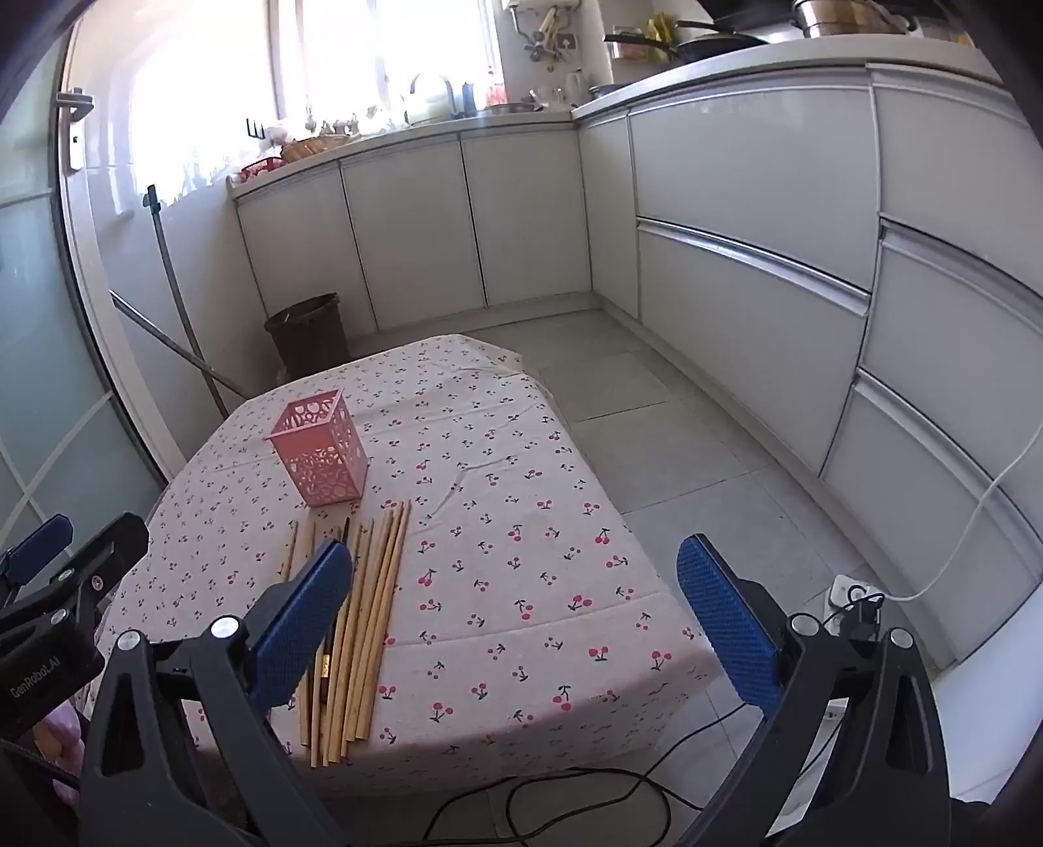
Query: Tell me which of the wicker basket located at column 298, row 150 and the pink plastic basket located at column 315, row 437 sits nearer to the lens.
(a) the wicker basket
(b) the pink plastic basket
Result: (b) the pink plastic basket
